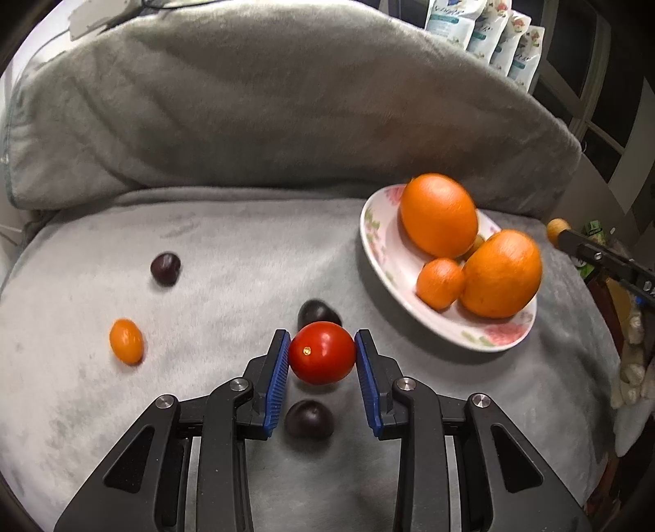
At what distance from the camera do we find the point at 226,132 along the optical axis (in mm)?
177

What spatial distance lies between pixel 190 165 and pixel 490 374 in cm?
31.2

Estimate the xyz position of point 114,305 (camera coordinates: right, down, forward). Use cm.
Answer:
(-15.2, 2.4, 13.6)

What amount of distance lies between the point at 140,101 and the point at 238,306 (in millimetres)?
191

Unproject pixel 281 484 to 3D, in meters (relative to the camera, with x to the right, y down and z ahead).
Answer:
(-0.021, 0.110, 0.094)

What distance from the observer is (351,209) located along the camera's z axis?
0.240 meters

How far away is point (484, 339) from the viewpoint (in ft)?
0.465

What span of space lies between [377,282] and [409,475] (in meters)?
0.152

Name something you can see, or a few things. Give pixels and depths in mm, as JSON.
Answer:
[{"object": "red tomato", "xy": [322, 352], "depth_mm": 104}, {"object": "grey blanket", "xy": [229, 254], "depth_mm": 183}]

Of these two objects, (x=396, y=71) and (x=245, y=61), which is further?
(x=396, y=71)

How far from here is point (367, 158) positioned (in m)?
0.220

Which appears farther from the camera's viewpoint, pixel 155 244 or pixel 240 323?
pixel 155 244

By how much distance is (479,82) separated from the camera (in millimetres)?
162

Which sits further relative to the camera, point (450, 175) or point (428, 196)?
point (450, 175)

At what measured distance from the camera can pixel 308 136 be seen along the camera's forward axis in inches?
7.58

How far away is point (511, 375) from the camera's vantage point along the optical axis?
0.485 feet

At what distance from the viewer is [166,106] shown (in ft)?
0.463

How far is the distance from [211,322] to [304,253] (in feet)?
0.286
